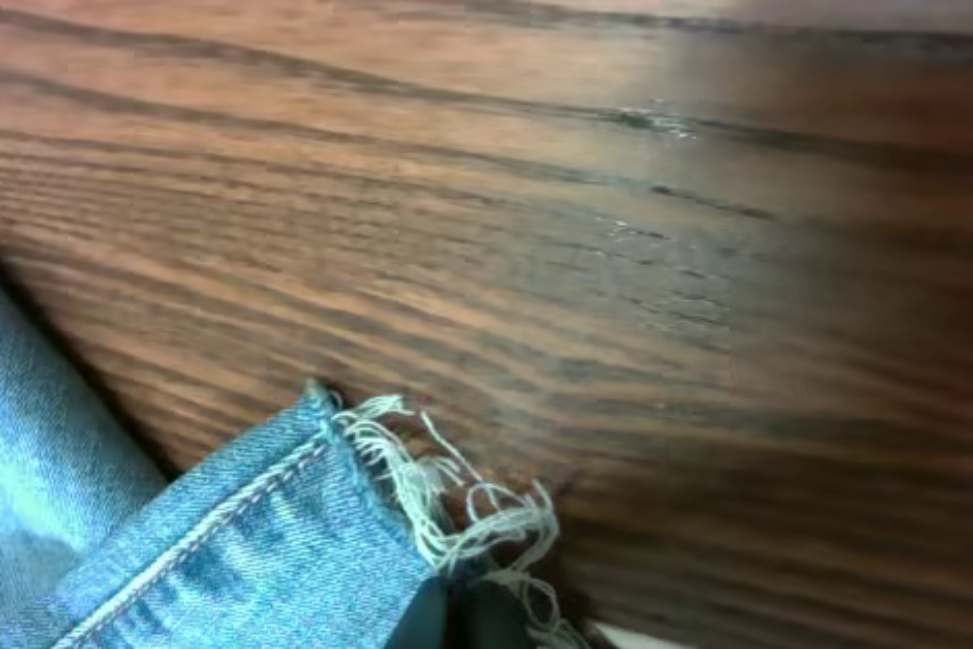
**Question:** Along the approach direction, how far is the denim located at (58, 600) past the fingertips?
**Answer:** Close to 1.9 cm.

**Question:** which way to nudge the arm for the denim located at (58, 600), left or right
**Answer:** Going by the photo, left.

